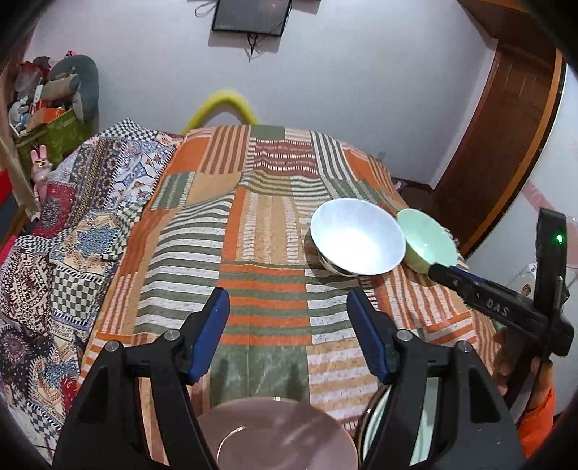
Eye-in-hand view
1. Compare the depth of the point at (280,191) and the point at (129,143). Which is farther?
the point at (129,143)
2. Guess how far the point at (314,76) is from the lens.
around 114.9 cm
3. From this vantage point, how far off is the point at (391,125)?
around 150.7 cm
